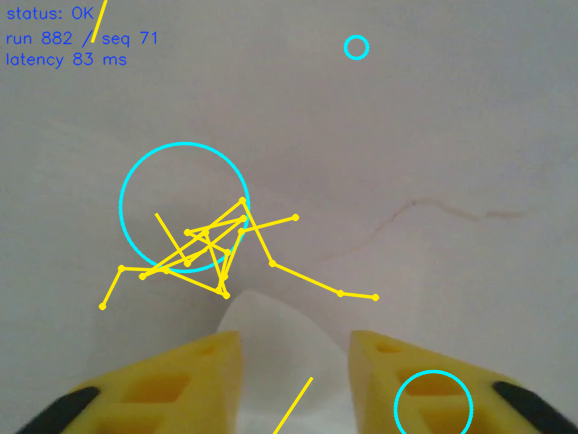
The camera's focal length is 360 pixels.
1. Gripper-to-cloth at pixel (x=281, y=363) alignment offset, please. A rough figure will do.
Left: 5 mm, down: 35 mm
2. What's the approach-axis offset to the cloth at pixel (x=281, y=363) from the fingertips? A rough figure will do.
27 mm
